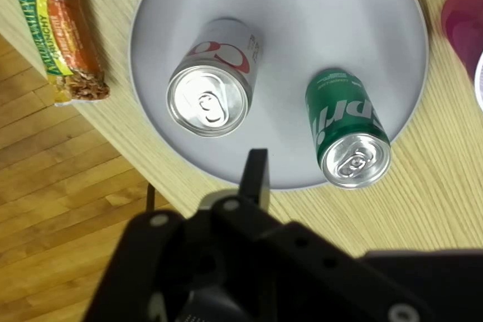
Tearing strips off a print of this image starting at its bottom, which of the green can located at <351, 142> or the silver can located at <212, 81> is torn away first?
The green can.
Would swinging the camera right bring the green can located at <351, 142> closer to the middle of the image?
Yes.
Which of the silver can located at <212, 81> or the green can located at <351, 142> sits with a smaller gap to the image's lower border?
The green can.
